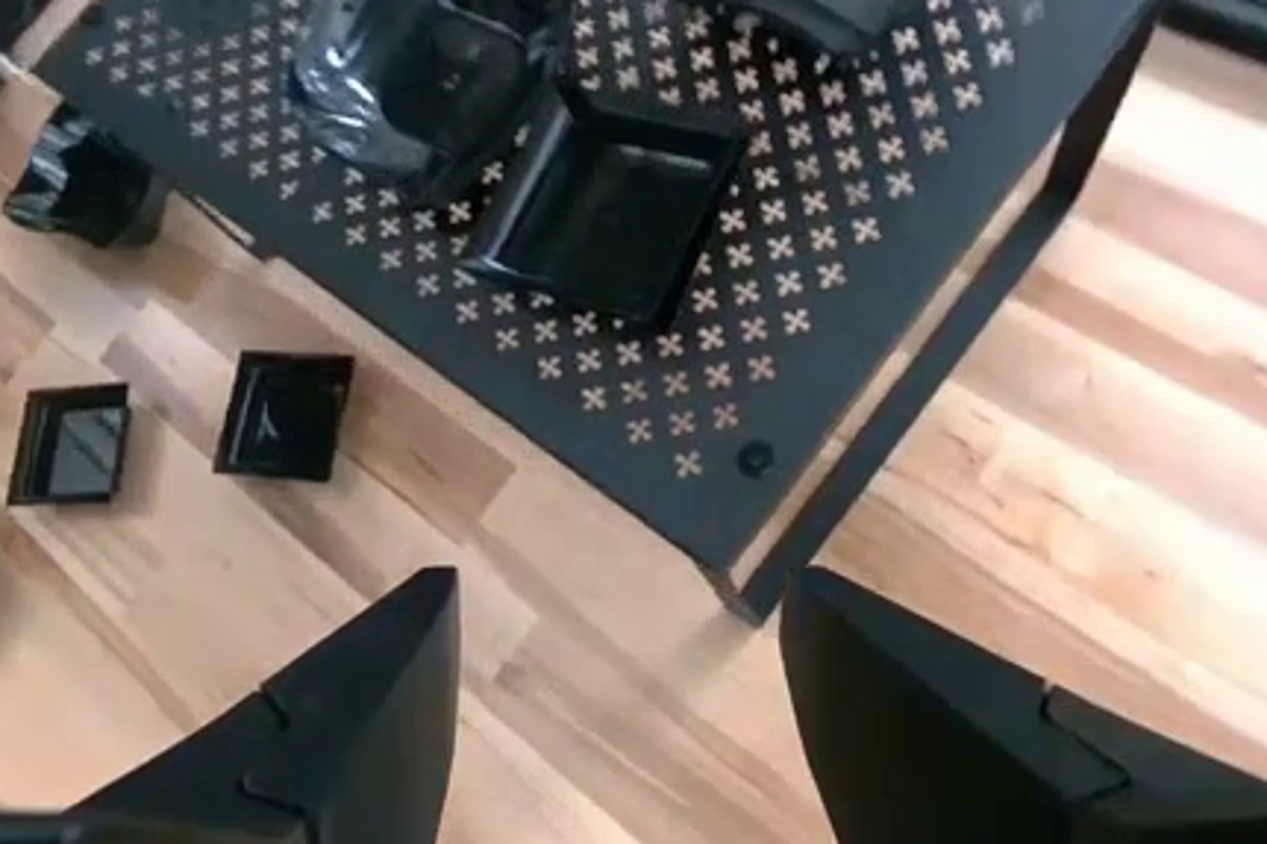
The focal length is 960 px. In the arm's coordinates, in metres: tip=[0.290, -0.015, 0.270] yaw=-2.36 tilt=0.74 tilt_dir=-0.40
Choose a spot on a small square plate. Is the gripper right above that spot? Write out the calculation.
Small square plate: pixel (595, 222)
Where the gripper would land: (812, 708)
Error right in the picture: about -0.037 m
Error up in the picture: about 0.124 m
Picture right, in the arm's axes = (cos(yaw), sin(yaw)) = (cos(-2.36), sin(-2.36)) = (-0.710, -0.704)
Picture up, in the arm's axes = (-sin(yaw), cos(yaw)) = (0.704, -0.710)
Move = error right * picture right + error up * picture up = -0.037 * (-0.710, -0.704) + 0.124 * (0.704, -0.710) = (0.114, -0.062) m
New position = tip + move = (0.290, -0.015) + (0.114, -0.062) = (0.404, -0.077) m
Distance to move = sqrt(0.114^2 + (-0.062)^2) = 0.130 m
Lined up (within 0.02 m)? 0.130 >= 0.02, so no
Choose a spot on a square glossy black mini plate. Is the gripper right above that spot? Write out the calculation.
Square glossy black mini plate: pixel (72, 439)
Where the gripper would land: (812, 708)
Error right in the picture: about -0.349 m
Error up in the picture: about 0.131 m
Picture right, in the arm's axes = (cos(yaw), sin(yaw)) = (cos(-2.36), sin(-2.36)) = (-0.710, -0.704)
Picture up, in the arm's axes = (-sin(yaw), cos(yaw)) = (0.704, -0.710)
Move = error right * picture right + error up * picture up = -0.349 * (-0.710, -0.704) + 0.131 * (0.704, -0.710) = (0.340, 0.153) m
New position = tip + move = (0.290, -0.015) + (0.340, 0.153) = (0.630, 0.138) m
Distance to move = sqrt(0.340^2 + 0.153^2) = 0.373 m
Lined up (within 0.02 m)? 0.373 >= 0.02, so no
